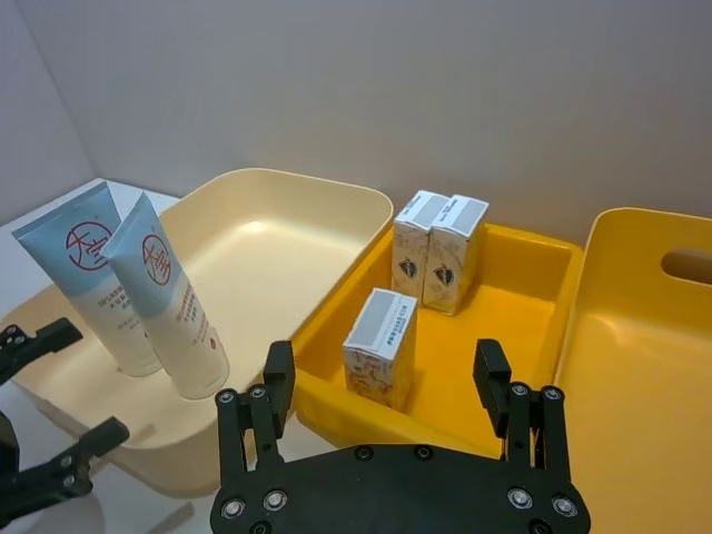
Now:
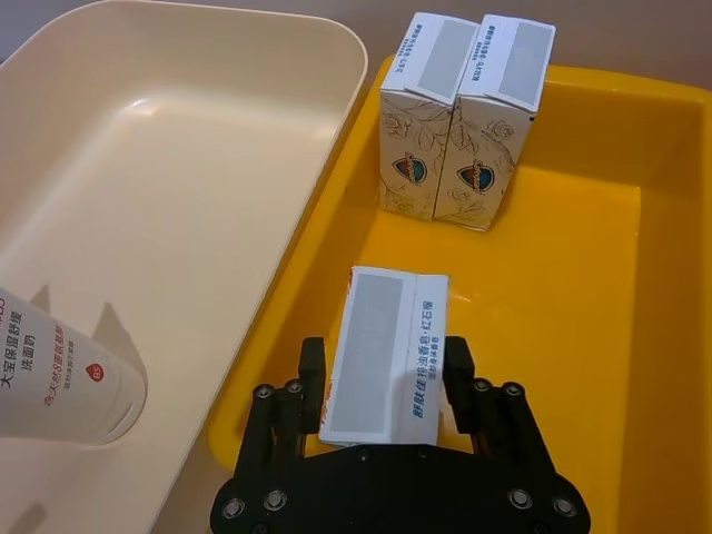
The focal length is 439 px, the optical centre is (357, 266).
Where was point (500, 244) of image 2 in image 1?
[461, 323]
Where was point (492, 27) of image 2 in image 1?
[456, 200]
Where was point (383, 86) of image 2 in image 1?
[395, 219]
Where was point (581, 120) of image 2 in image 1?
[511, 256]
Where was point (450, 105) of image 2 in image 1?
[427, 230]
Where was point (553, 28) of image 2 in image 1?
[487, 204]
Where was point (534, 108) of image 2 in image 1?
[467, 235]
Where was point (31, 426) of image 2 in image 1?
[181, 355]
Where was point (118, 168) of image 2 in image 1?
[233, 257]
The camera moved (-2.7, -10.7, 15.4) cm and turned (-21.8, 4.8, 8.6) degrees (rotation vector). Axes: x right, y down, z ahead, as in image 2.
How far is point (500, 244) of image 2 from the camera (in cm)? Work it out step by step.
In image 1: (461, 323)
Lens distortion: small
Corrected for the turn = (461, 323) rotated by (21.8, -4.8, -8.6) degrees = (420, 140)
Parallax in y = 140 − 244 = -104 px
Pixels from centre = 140 − 266 = -126 px
Depth = (focal length × move down − pixels from centre × move ahead) / parallax = (439 × (-10.7) − (-126) × 15.4) / (-104) = (-4697.3 − (-1940.4)) / (-104) = -2756.9 / (-104) = 26.5 cm
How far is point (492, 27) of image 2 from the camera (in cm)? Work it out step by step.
In image 1: (456, 200)
Lens distortion: small
Corrected for the turn = (456, 200) rotated by (21.8, -4.8, -8.6) degrees = (403, -2)
Parallax in x = 403 − 492 = -89 px
Pixels from centre = 403 − 357 = 46 px
Depth = (focal length × move right − pixels from centre × move ahead) / parallax = (439 × (-2.7) − 46 × 15.4) / (-89) = (-1185.3 − 708.4) / (-89) = -1893.7 / (-89) = 21.3 cm
